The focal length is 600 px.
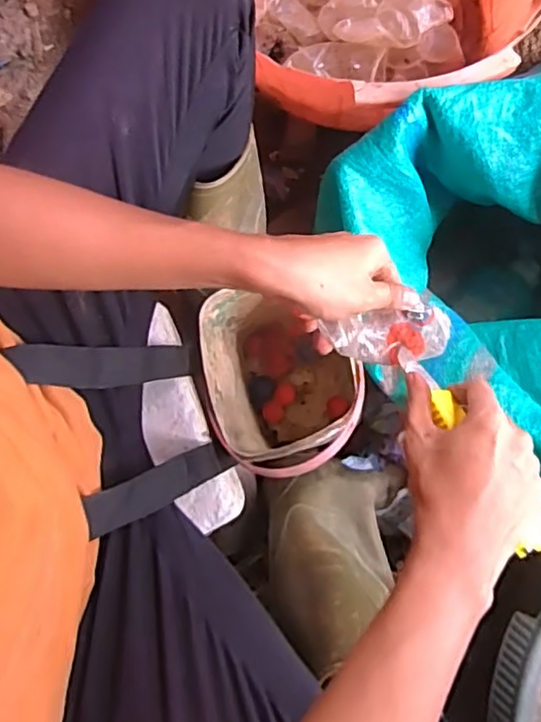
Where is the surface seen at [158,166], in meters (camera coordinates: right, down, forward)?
(-0.094, -0.167, 0.477)

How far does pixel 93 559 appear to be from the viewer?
0.48 metres

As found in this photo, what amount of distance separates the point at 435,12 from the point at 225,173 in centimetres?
40.2

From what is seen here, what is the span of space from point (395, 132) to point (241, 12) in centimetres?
22.2

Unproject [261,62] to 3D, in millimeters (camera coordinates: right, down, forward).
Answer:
(-11, -355, 636)

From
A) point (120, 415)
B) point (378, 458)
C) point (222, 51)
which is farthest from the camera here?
point (378, 458)

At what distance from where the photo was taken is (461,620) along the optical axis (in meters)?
0.38

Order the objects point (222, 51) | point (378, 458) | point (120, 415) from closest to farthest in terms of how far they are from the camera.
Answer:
point (222, 51) → point (120, 415) → point (378, 458)

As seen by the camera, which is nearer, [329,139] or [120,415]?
[120,415]

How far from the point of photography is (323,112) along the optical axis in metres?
0.77

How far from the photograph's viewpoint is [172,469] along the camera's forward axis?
0.56 meters

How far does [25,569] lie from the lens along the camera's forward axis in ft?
1.23

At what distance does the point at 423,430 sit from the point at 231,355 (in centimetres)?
39.1

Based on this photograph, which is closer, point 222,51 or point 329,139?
point 222,51

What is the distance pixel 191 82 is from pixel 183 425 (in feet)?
1.14

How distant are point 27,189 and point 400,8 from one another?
1.921 ft

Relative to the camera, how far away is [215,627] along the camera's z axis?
508 mm

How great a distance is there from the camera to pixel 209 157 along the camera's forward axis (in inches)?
21.38

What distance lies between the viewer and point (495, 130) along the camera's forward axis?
587 mm

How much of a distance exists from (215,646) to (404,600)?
0.574 ft

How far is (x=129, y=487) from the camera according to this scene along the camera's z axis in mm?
498

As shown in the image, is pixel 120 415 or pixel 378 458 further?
pixel 378 458

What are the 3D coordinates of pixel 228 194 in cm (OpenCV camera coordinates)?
(-4.2, -17.6, 58.4)
